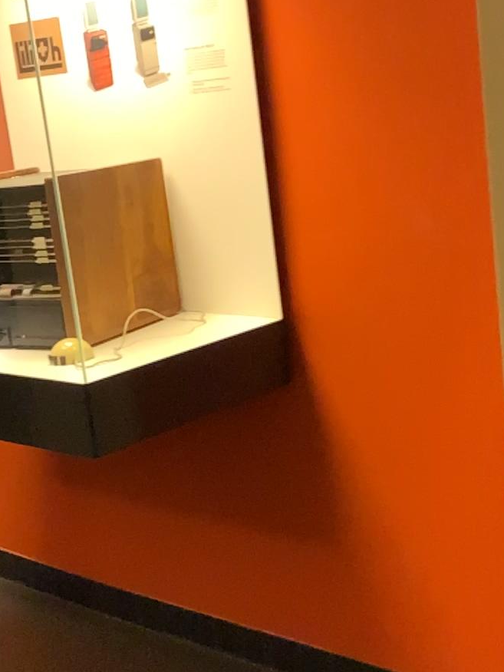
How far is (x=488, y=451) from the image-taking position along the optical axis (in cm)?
245

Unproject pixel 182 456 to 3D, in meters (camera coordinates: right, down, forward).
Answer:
(-0.17, 0.30, 3.09)

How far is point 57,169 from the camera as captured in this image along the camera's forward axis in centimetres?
278

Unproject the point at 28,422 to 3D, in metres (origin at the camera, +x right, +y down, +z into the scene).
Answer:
(-0.45, 0.17, 2.47)

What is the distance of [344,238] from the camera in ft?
8.51

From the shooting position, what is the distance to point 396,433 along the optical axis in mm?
2603

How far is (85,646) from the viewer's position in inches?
129

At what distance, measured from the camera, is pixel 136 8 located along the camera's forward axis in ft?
9.27

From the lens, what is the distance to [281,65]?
8.52 feet

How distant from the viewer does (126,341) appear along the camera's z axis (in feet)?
8.46

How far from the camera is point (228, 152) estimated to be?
270 centimetres
